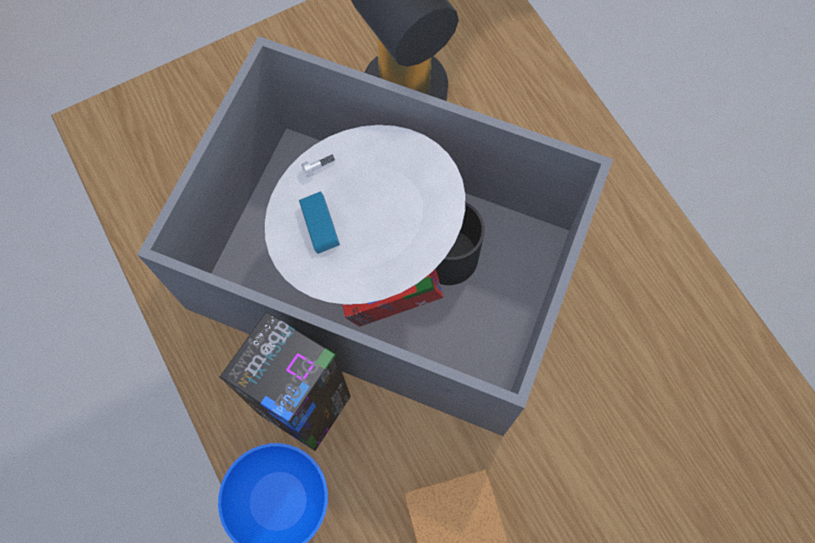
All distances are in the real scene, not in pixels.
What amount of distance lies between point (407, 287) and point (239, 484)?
0.915 feet

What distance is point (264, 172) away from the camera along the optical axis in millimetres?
956

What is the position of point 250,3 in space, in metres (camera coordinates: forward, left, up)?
(2.075, 0.406, 0.694)

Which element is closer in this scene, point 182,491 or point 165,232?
point 165,232

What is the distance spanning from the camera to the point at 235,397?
2.847 feet

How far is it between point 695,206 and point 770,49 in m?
0.496

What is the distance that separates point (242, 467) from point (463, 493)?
0.228 m

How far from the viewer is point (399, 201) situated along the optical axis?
0.801 m

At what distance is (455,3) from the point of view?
3.417 feet

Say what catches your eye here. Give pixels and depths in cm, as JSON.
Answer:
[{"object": "plate", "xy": [371, 212], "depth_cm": 80.2}, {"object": "bolt", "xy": [317, 165], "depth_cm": 82.2}]

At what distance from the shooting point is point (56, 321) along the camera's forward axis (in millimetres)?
1786

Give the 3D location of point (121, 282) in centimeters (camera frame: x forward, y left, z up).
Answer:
(181.7, 64.9, -2.4)

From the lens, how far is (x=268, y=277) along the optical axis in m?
0.911

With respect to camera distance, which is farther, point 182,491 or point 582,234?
point 182,491

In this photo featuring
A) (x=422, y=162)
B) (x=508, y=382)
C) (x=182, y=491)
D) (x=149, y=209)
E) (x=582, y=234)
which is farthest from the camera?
(x=182, y=491)

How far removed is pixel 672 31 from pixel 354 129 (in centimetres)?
148.1

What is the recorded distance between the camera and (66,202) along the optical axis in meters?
1.885

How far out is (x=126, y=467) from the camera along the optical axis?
1677 mm
